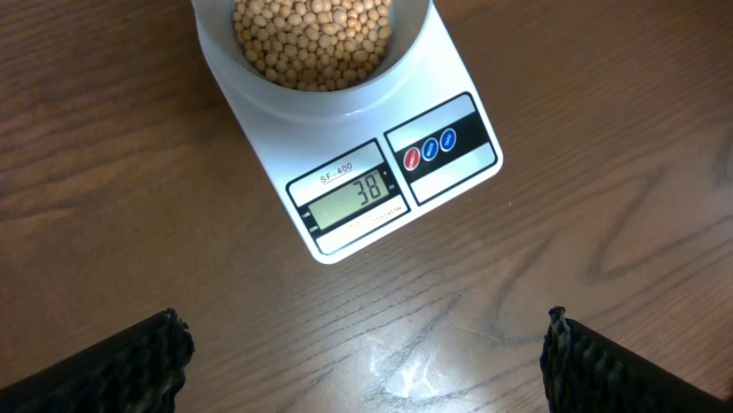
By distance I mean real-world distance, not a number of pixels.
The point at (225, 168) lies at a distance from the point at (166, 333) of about 0.183 meters.
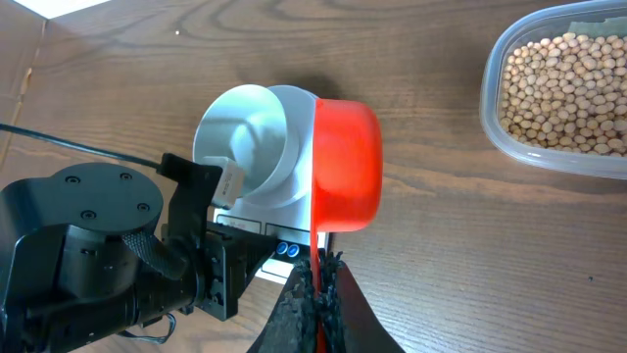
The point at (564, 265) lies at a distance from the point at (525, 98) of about 0.137 meters.
